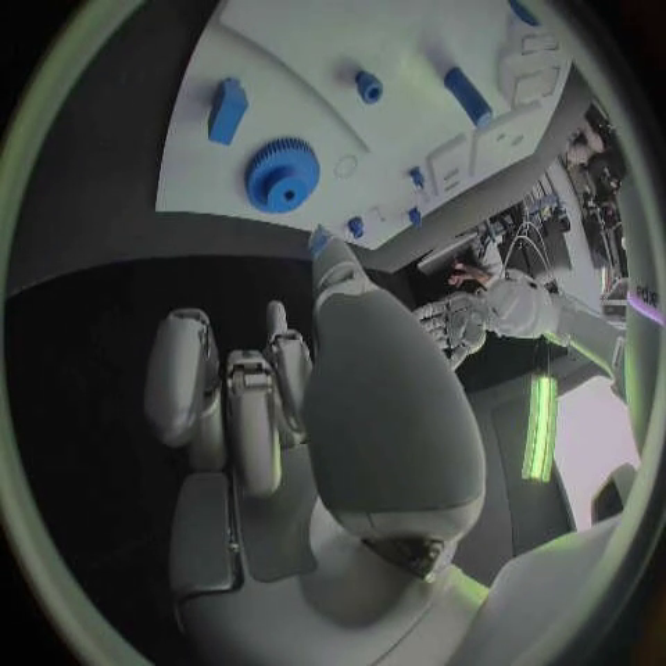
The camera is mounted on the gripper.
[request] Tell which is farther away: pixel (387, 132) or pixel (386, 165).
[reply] Pixel (386, 165)
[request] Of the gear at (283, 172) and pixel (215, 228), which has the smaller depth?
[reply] The gear at (283, 172)
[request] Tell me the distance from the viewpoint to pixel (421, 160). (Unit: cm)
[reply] 17 centimeters
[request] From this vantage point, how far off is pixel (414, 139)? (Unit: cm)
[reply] 14 centimeters
